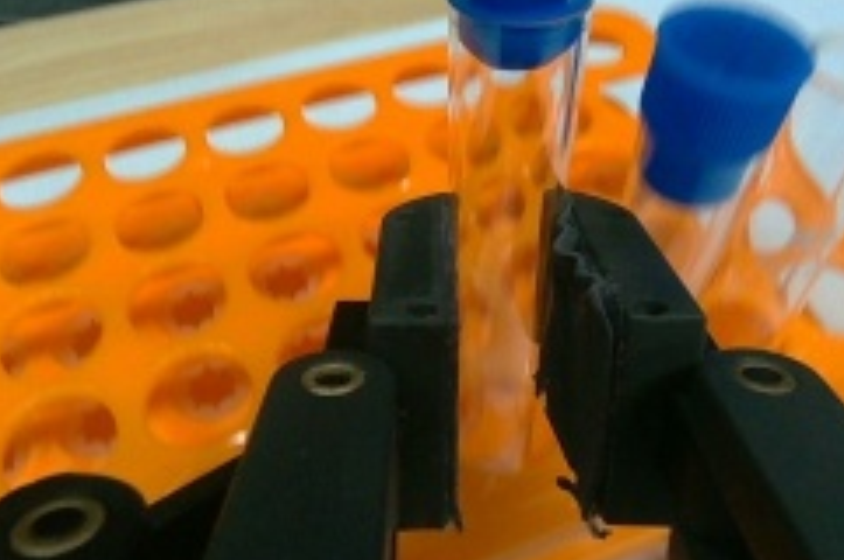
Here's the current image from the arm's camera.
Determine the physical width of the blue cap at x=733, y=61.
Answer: 1.4 centimetres.
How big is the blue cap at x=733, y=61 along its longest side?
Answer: 2.1 centimetres.
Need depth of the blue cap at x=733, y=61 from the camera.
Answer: 7.8 centimetres.
